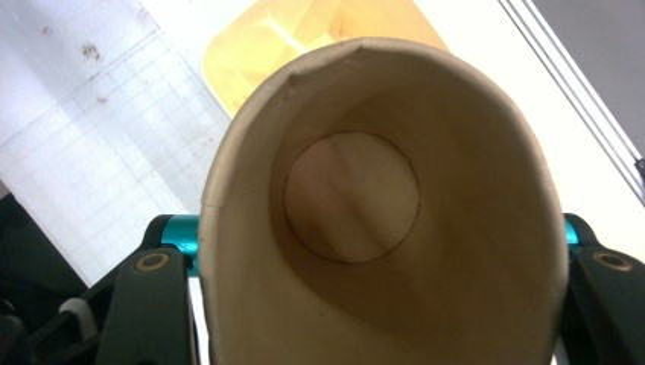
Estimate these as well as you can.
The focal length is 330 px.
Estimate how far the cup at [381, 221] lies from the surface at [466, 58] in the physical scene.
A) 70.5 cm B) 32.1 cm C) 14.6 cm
B
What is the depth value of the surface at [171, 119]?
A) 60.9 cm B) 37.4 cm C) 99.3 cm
B
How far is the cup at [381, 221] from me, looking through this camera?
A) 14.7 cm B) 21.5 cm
A
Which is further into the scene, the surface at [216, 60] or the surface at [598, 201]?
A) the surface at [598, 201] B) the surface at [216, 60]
A
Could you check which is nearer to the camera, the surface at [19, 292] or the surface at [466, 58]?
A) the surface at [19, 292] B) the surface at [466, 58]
B
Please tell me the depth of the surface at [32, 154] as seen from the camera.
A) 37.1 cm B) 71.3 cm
A
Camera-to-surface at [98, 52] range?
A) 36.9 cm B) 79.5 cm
A
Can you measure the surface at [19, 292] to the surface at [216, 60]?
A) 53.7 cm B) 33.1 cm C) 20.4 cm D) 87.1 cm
A
